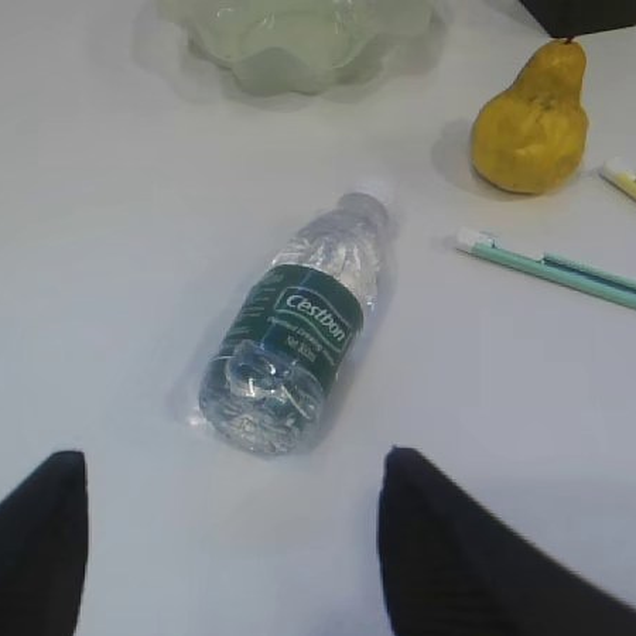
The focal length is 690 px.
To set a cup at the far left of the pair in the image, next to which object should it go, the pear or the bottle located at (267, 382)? The bottle.
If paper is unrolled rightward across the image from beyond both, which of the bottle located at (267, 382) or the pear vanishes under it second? The pear.
